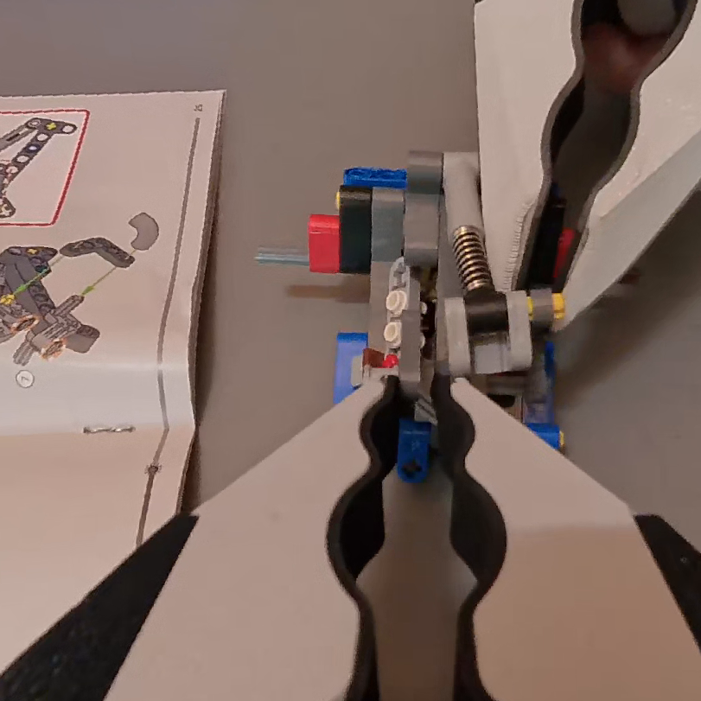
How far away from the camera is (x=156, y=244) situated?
21.6cm

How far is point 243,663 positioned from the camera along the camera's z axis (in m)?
0.07

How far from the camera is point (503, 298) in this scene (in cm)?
13.4

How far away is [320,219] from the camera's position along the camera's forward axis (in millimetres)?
189

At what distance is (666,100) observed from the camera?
13.9 centimetres

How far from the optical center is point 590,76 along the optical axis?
0.692 ft
